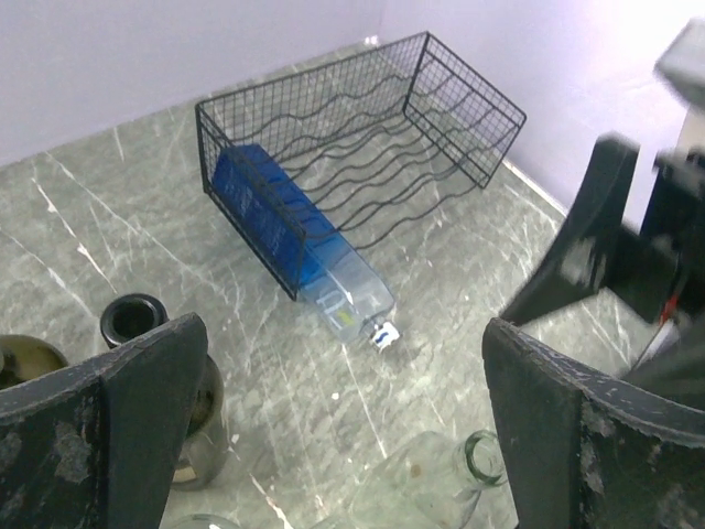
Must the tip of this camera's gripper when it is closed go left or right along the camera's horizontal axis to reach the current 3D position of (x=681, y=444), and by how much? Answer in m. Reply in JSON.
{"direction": "right", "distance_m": 0.044}

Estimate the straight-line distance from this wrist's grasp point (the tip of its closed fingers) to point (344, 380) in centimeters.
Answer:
39.9

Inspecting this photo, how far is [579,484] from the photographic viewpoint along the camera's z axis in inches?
3.28

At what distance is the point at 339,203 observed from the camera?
2.197 feet

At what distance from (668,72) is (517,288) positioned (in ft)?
1.580

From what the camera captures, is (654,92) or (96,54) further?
(654,92)

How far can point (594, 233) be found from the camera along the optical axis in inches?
9.94

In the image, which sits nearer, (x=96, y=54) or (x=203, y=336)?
(x=203, y=336)

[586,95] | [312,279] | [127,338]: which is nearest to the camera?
[127,338]

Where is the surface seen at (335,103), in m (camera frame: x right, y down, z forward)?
(-0.028, -0.266, 0.786)

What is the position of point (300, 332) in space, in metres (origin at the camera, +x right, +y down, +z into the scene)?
(-0.060, 0.079, 0.553)

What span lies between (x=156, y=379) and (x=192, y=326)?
0.026 metres

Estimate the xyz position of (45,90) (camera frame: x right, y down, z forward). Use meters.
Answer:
(-0.367, -0.208, 0.573)

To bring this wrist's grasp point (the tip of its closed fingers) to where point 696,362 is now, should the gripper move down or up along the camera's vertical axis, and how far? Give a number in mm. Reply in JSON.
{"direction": "down", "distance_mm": 23}

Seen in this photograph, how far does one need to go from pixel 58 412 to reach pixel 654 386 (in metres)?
0.225

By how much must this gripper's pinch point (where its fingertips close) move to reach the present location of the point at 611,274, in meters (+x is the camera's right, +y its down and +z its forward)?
(0.157, -0.012, 0.129)

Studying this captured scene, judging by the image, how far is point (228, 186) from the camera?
58.5 cm

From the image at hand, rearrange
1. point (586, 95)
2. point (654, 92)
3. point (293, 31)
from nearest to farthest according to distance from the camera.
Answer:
point (654, 92), point (586, 95), point (293, 31)

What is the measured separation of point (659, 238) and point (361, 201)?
0.466 m

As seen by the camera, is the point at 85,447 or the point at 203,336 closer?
the point at 85,447

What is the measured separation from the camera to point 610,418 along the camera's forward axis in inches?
2.90

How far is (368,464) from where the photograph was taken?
1.603ft

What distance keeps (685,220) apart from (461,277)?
0.412 m

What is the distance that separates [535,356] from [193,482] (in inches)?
15.05

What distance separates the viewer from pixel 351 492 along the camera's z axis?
0.472 m

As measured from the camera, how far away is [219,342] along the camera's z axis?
528 mm

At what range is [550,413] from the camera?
0.096 meters
